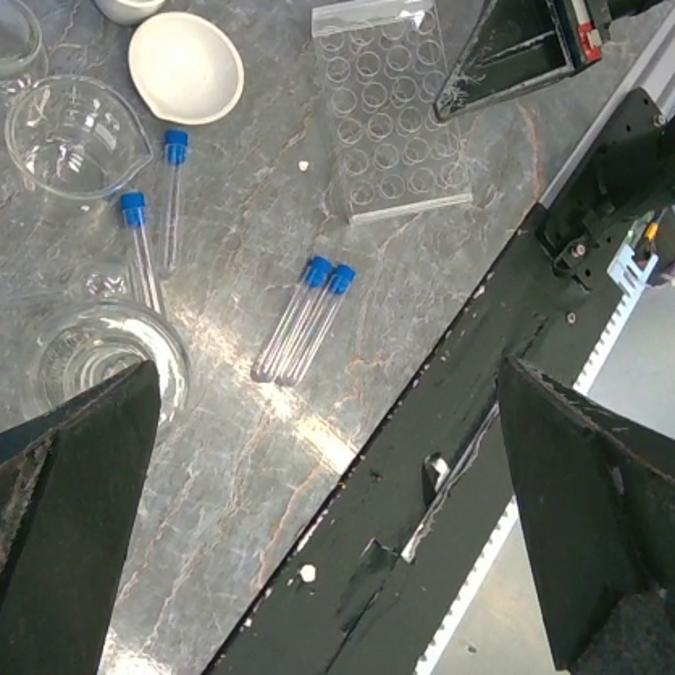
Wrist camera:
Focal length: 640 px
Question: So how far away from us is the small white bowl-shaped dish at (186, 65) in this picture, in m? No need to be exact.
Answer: 0.36

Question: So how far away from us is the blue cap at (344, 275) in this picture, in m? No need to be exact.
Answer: 0.40

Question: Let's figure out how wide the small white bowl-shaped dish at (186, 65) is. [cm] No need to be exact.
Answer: 6

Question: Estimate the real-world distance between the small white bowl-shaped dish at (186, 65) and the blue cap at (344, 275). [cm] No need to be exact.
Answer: 16

